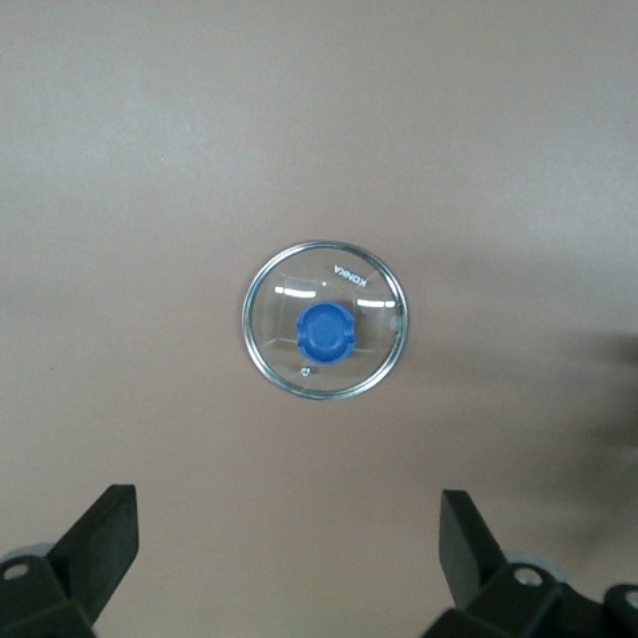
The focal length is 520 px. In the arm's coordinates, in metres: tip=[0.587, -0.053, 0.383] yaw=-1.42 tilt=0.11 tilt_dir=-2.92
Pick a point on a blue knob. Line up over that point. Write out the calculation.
Blue knob: at (324, 324)
Where the gripper would land: (308, 321)
Error right in the image ≈ 0.016 m
Error up in the image ≈ -0.003 m
Image right, in the arm's axes = (cos(yaw), sin(yaw)) = (cos(-1.42), sin(-1.42)) = (0.150, -0.989)
Image up, in the arm's axes = (-sin(yaw), cos(yaw)) = (0.989, 0.150)
Move = error right * image right + error up * image up = 0.016 * (0.150, -0.989) + (-0.003) * (0.989, 0.150) = (-0.001, -0.016) m
Goal = tip + move = (0.587, -0.053) + (-0.001, -0.016) = (0.586, -0.069) m
Distance to move = sqrt((-0.001)^2 + (-0.016)^2) = 0.016 m
Lined up before the move (within 0.02 m)? 0.016 < 0.02, so yes
